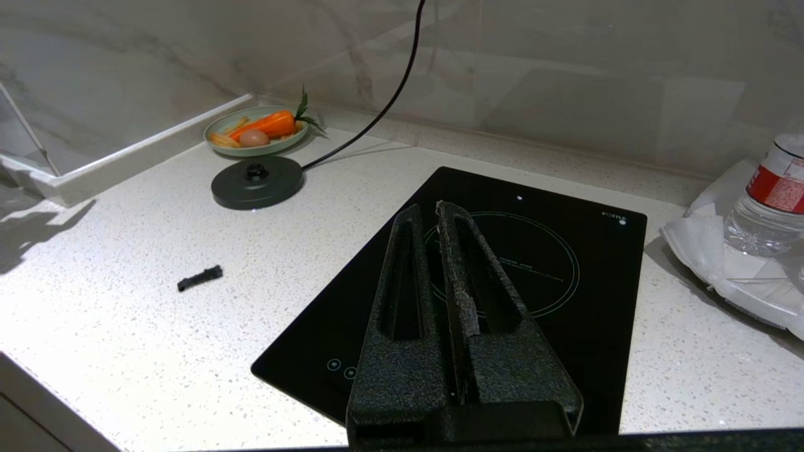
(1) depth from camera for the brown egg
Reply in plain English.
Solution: The brown egg is at a depth of 27 in.
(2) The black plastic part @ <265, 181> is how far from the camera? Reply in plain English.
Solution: The black plastic part @ <265, 181> appears at a camera distance of 24 in.
